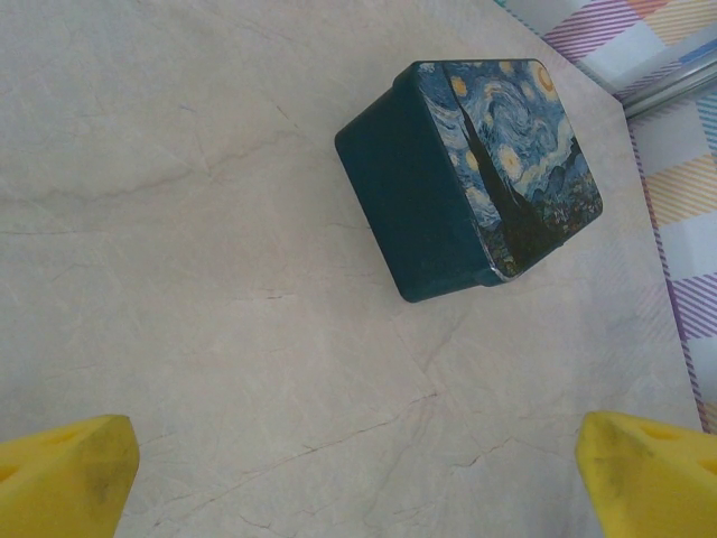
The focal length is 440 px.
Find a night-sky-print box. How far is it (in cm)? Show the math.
Location: (466, 165)
Opposite edges: (421, 61), (513, 277)
Size in pixels = √((513 - 421)² + (277 - 61)²) = 235 px
True size ≈ 12.6 cm
Depth = focal length · true size / size in pixels = 440 · 12.6 / 235 = 23.6 cm
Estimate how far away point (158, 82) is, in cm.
22.3
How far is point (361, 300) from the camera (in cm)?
26.7
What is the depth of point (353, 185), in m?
0.28
